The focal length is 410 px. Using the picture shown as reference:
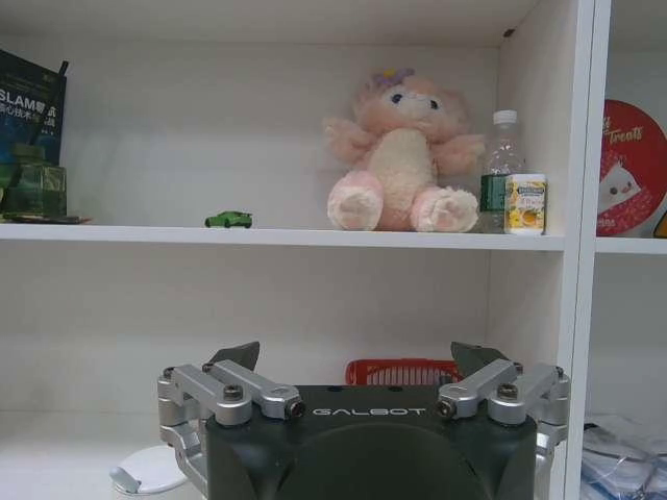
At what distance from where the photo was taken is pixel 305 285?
0.742 meters

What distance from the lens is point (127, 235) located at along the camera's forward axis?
494mm

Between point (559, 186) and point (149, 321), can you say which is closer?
point (559, 186)

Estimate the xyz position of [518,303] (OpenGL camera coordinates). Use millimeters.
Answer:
(278, -72, -621)

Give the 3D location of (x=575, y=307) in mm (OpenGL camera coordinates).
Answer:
(296, -64, -501)

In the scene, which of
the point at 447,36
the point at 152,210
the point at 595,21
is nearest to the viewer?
the point at 595,21

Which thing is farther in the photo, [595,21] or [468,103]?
[468,103]

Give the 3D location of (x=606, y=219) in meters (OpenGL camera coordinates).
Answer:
(0.435, 0.059, -0.654)

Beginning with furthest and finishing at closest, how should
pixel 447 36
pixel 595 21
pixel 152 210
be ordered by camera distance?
pixel 152 210, pixel 447 36, pixel 595 21

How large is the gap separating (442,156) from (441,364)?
36.7cm

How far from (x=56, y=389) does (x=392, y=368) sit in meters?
0.621

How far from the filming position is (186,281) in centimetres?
74.2

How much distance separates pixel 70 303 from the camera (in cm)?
74.5

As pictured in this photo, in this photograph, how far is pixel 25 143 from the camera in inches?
26.02

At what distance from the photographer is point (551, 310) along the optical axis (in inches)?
20.61

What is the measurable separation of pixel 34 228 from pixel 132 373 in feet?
1.186

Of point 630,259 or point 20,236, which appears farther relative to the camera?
point 630,259

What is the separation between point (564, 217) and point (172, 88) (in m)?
0.657

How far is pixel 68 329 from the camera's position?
0.748m

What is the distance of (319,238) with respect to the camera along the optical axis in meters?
0.493

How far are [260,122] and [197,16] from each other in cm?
18.3

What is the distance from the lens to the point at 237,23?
64.6 cm

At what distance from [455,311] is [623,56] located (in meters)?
0.534
